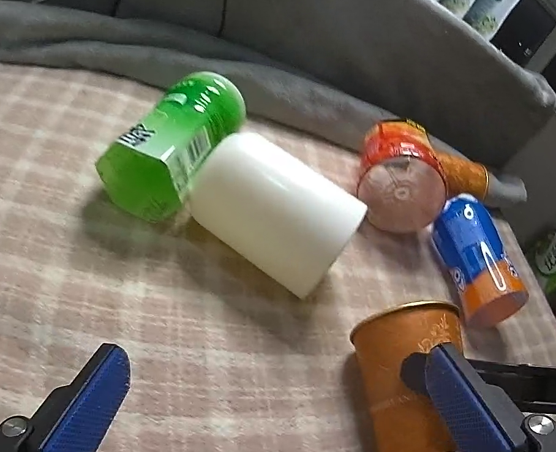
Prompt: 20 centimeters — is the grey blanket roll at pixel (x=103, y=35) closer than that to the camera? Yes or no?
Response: no

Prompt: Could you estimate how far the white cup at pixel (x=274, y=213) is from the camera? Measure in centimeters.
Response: Somewhere near 21.4 centimeters.

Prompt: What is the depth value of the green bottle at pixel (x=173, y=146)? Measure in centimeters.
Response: Roughly 21.6 centimeters.

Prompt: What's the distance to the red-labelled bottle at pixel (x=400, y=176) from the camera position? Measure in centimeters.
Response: Roughly 31.1 centimeters.

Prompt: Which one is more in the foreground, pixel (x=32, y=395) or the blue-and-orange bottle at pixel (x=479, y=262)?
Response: Closer: pixel (x=32, y=395)

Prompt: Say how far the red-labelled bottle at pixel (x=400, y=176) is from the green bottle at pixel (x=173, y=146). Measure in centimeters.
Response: They're about 19.2 centimeters apart.

